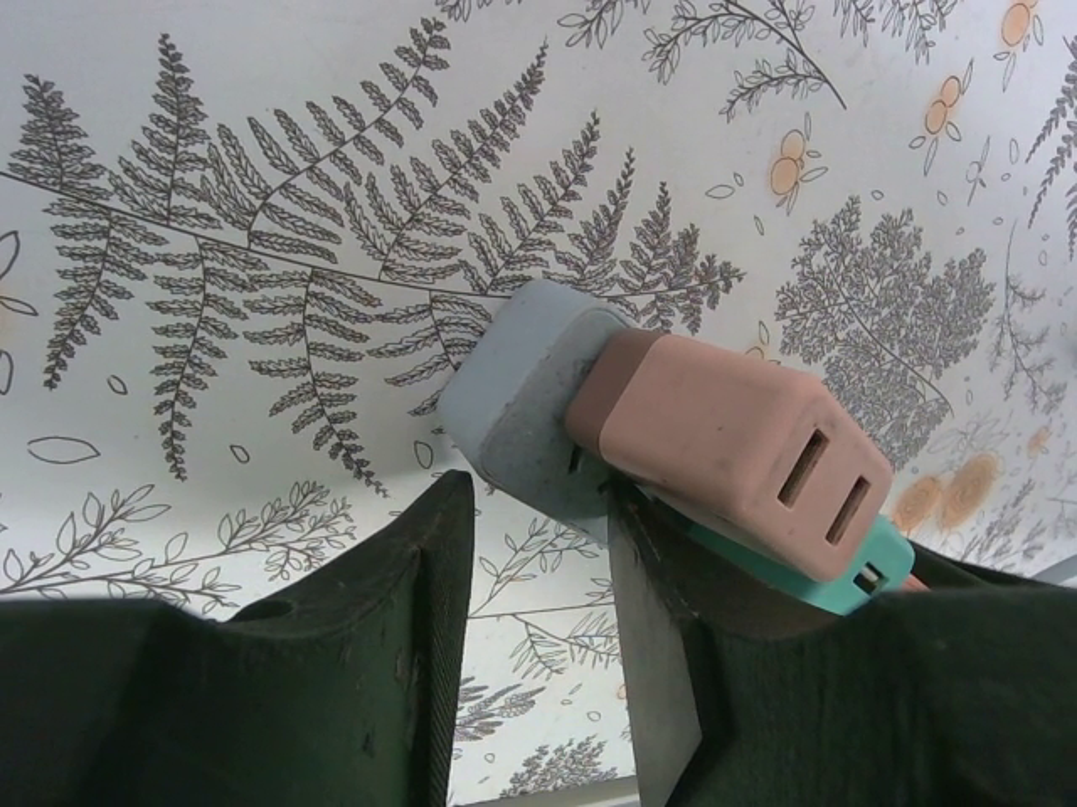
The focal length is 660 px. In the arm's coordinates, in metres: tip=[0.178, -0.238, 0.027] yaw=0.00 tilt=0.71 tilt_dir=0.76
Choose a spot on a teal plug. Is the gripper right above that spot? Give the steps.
Teal plug: pixel (880, 567)
Spot straight below the gripper: (537, 487)
Error right in the image: about 0.045 m
Error up in the image: about -0.005 m
Image right, in the arm's axes = (cos(yaw), sin(yaw)) = (cos(0.00), sin(0.00)) = (1.000, 0.000)
Image up, in the arm's axes = (-sin(yaw), cos(yaw)) = (0.000, 1.000)
Move = error right * image right + error up * image up = 0.045 * (1.000, 0.000) + (-0.005) * (0.000, 1.000) = (0.045, -0.005) m
New position = tip + move = (0.178, -0.238) + (0.045, -0.005) = (0.223, -0.243) m
Length of the move = sqrt(0.045^2 + (-0.005)^2) = 0.045 m
Lined up (within 0.02 m)? 0.045 >= 0.02, so no
